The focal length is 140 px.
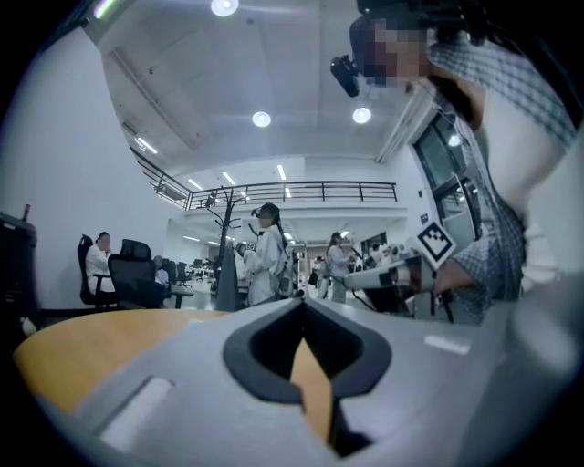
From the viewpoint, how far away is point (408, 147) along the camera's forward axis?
291.3cm

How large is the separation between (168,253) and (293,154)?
18.004 feet

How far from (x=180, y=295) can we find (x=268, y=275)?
825 mm

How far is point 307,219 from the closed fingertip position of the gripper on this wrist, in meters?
3.802

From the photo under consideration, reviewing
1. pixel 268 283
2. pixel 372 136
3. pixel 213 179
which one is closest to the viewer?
pixel 268 283

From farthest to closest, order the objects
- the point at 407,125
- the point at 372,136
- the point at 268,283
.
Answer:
the point at 372,136, the point at 407,125, the point at 268,283

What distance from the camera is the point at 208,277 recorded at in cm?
508.4

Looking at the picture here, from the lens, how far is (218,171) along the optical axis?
5.209m

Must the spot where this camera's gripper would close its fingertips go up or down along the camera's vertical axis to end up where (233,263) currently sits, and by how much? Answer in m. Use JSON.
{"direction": "down", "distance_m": 0.189}

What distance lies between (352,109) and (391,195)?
291.6 cm

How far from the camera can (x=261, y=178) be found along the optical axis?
5.856m

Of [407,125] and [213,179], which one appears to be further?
[213,179]

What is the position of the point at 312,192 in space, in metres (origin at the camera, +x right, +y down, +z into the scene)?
(0.498, -1.176, 4.043)

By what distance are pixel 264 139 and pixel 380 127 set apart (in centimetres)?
380.3

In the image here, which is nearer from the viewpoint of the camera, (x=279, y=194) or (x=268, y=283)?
(x=268, y=283)

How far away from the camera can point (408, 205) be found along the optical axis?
3.371 metres

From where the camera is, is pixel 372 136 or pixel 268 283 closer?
pixel 268 283

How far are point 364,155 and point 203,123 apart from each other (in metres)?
5.510

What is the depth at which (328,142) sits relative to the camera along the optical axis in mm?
4009

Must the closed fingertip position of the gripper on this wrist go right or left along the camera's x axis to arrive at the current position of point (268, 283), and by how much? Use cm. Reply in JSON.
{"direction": "left", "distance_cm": 21.6}

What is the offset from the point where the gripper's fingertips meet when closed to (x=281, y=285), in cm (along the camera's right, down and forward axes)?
(-12.0, 36.5, 90.5)

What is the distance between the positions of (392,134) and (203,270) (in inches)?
325.48

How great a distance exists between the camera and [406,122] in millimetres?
2383

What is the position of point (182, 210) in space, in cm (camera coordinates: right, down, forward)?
(-377.4, -71.6, 376.9)

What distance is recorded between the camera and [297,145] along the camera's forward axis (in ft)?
13.325

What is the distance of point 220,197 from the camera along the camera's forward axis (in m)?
4.416

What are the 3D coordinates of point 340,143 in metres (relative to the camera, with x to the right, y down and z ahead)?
(1.488, -2.939, 4.003)
